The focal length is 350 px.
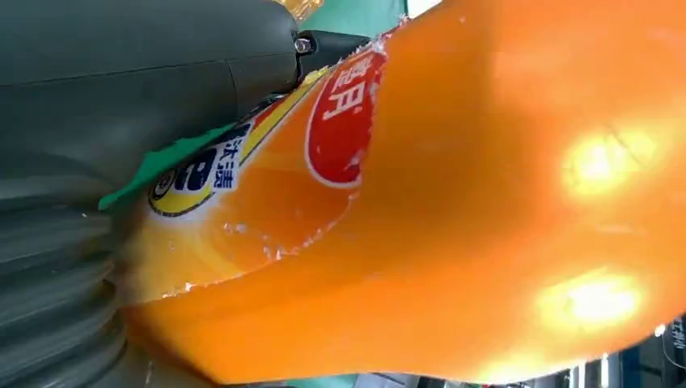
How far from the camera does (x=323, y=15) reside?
0.478m

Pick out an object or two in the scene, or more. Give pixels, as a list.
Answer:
- bottle (453,210)
